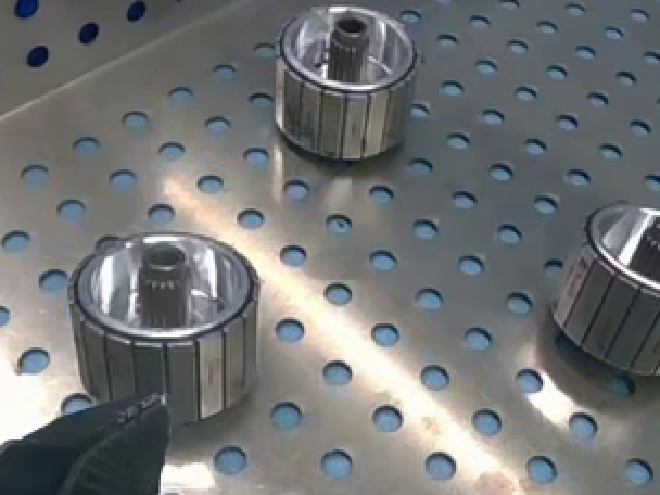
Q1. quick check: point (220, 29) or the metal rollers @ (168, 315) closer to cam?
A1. the metal rollers @ (168, 315)

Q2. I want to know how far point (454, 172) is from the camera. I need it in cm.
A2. about 24.7 cm

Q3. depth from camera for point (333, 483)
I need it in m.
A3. about 0.184 m

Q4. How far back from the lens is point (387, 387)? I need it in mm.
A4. about 201 mm

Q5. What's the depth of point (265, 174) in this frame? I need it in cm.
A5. about 24.0 cm

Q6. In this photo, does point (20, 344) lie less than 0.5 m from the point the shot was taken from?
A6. yes

